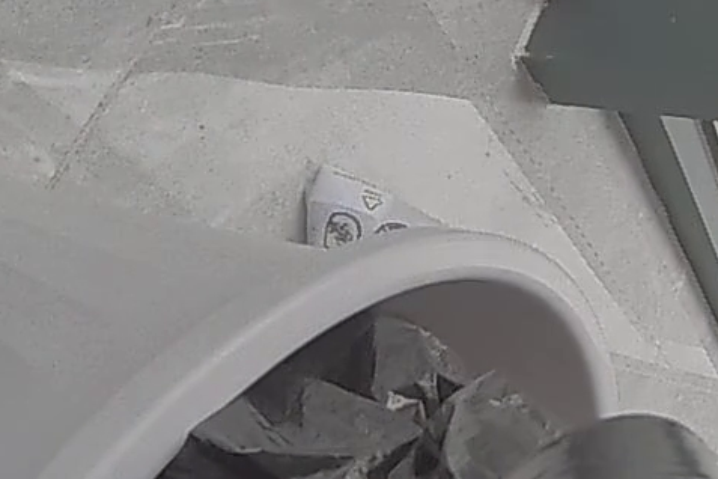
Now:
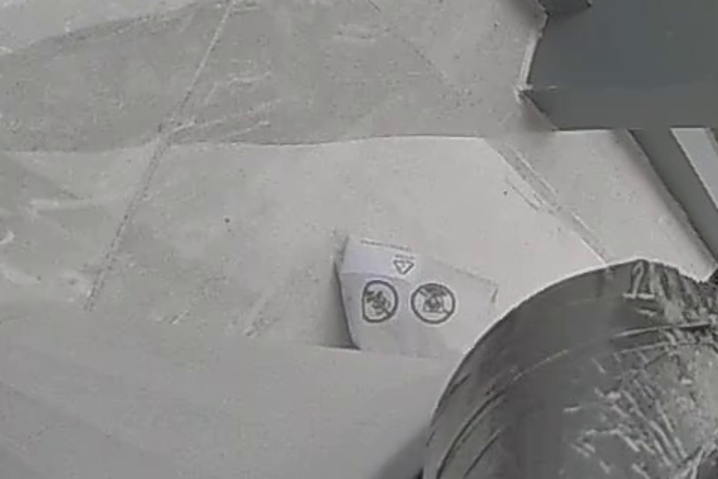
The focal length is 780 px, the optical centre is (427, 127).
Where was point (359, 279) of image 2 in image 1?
[325, 208]
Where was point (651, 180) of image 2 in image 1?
[635, 170]
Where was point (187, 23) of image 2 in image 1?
out of view
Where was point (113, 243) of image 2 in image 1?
[84, 127]
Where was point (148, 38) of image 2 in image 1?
out of view
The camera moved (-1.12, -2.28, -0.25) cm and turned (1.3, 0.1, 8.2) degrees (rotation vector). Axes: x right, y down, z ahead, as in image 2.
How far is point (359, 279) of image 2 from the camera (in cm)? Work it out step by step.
Same point in image 1: (325, 208)
Lens distortion: small
Without the rotation = (325, 208) rotated by (-1.3, -0.1, -8.2) degrees = (337, 240)
Shift in y = 240 - 279 = -39 px
Pixels from centre = 240 - 127 = 113 px
Depth = (focal length * move down - pixels from centre * move ahead) / shift = (780 * (-2.28) - 113 * (-0.25)) / (-39) = (-1778.4 - (-28.25)) / (-39) = -1750.15 / (-39) = 44.9 cm
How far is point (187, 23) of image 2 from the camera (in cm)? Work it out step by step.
Same point in image 1: out of view, so can't triangulate
Depth by eye ~ 37.7 cm
